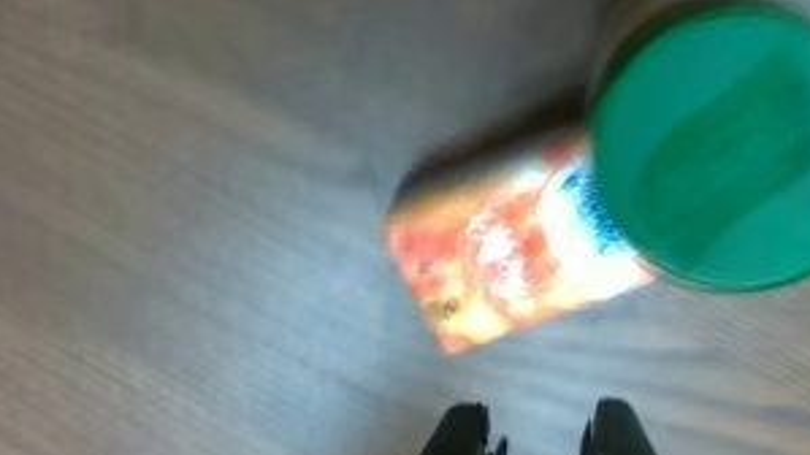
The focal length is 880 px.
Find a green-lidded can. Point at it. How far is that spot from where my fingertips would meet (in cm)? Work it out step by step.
Where the fingertips would meet: at (492, 451), depth ~ 9.5 cm
Green-lidded can: at (743, 128), depth ~ 19.0 cm
Forward = object depth - fingertip depth = 19.0 - 9.5 = 9.5 cm
Right of the fingertips ~ 5.3 cm
Down from the fingertips ~ -3.6 cm
Distance = sqrt(forward**2 + right**2 + down**2) = sqrt(9.5**2 + 5.3**2 + (-3.6)**2) = 11.5 cm
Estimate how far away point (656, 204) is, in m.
0.197
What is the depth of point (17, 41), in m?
0.297
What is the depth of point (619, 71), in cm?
19.3
